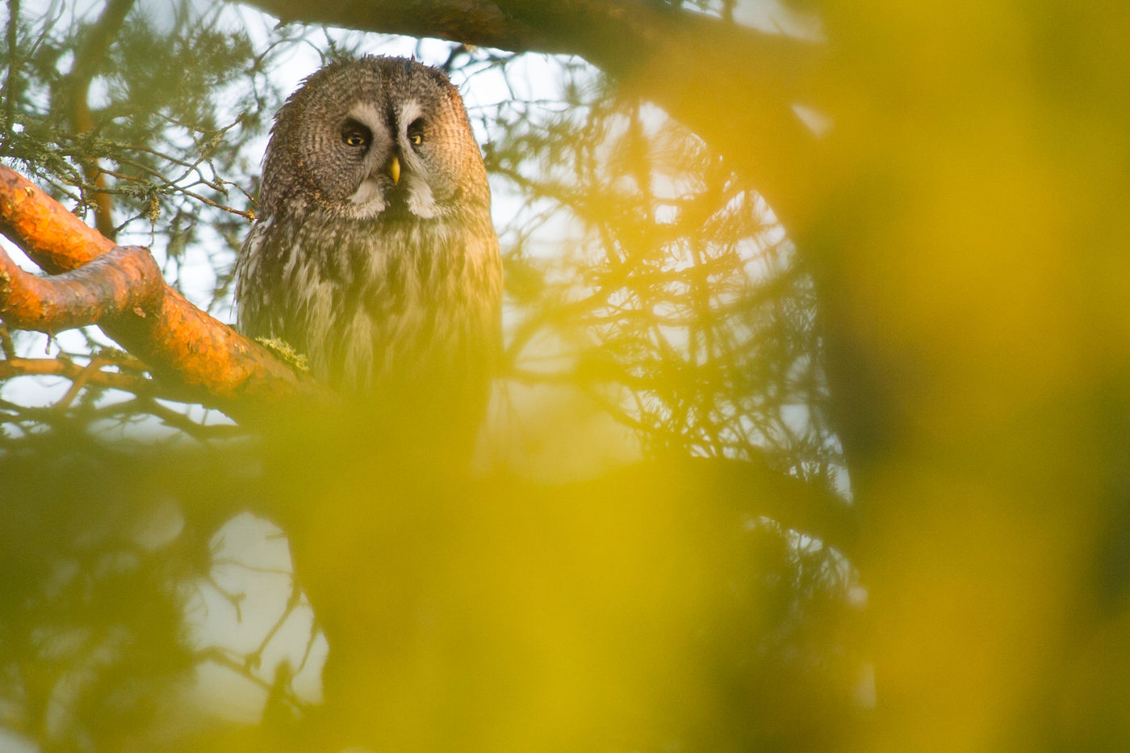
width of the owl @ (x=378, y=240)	0.242 metres
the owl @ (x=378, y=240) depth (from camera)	0.975 metres
